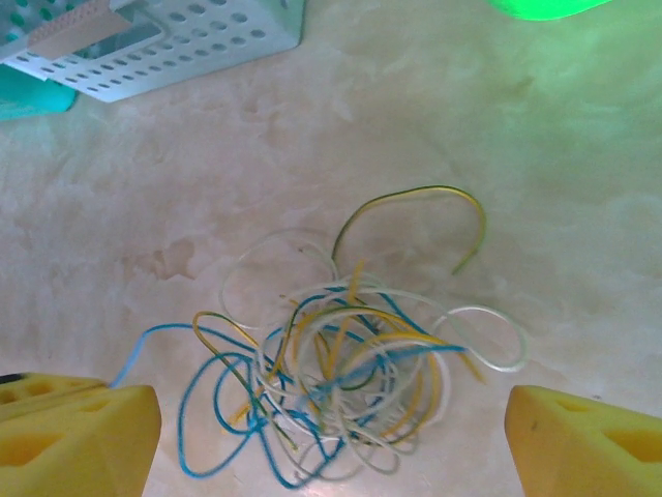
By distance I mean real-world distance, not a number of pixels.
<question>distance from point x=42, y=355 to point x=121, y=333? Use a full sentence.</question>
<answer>The direct distance between point x=42, y=355 and point x=121, y=333 works out to 4 inches.</answer>
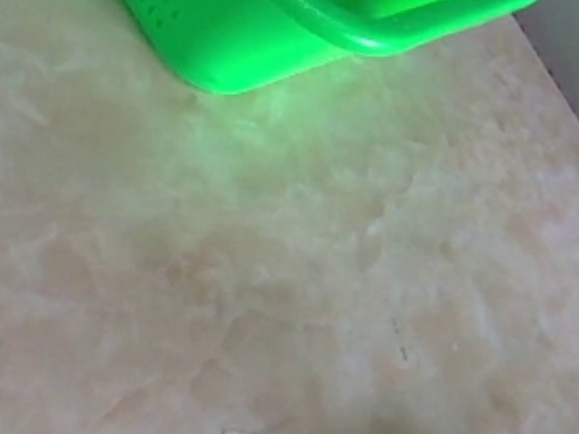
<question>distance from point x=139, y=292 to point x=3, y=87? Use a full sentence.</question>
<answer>The direct distance between point x=139, y=292 and point x=3, y=87 works out to 4 inches.</answer>
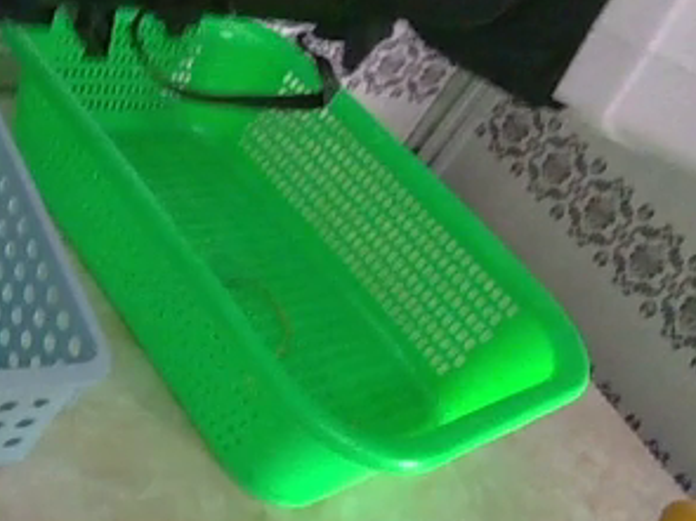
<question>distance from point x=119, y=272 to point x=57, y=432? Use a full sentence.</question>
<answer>The direct distance between point x=119, y=272 and point x=57, y=432 works out to 4 inches.</answer>
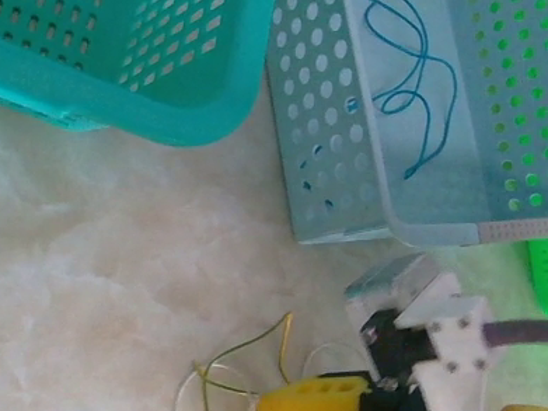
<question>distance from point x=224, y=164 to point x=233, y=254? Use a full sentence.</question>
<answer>The direct distance between point x=224, y=164 and point x=233, y=254 works out to 2 inches.</answer>
